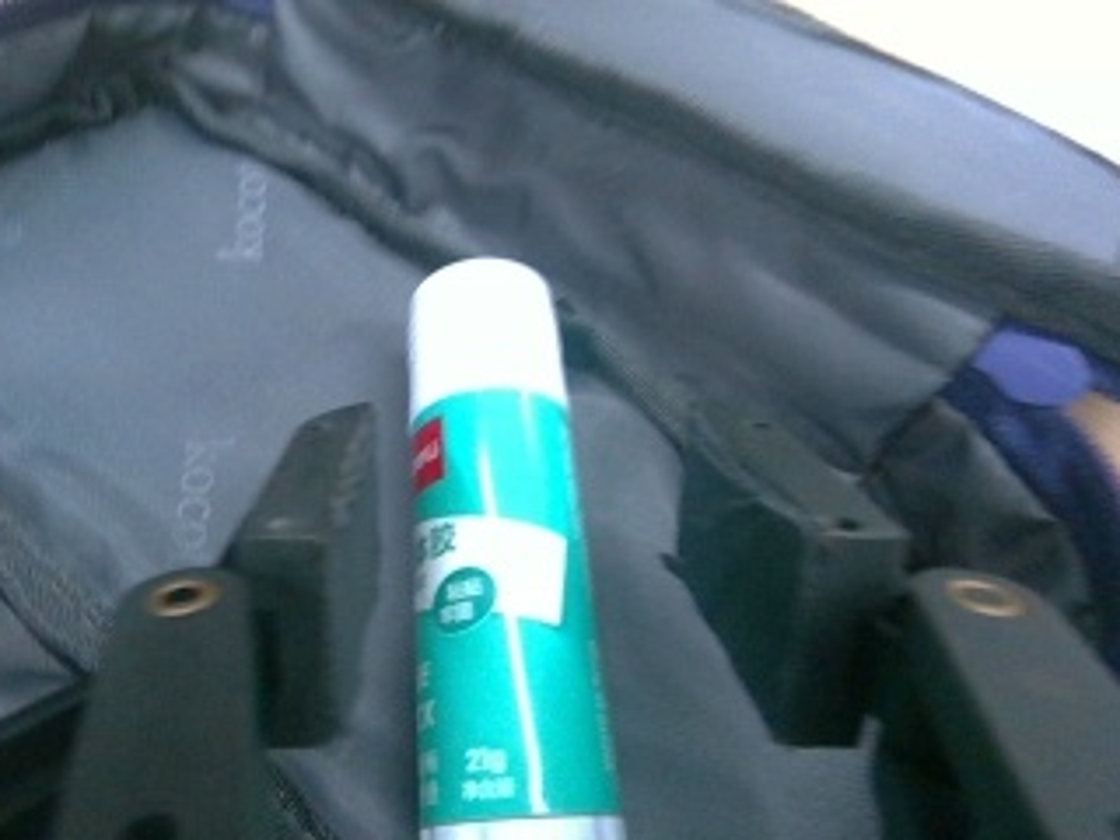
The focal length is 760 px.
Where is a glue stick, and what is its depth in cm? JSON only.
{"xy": [516, 778], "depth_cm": 7.5}
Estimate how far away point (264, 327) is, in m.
0.147
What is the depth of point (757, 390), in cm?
13.5
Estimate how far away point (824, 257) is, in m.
0.121
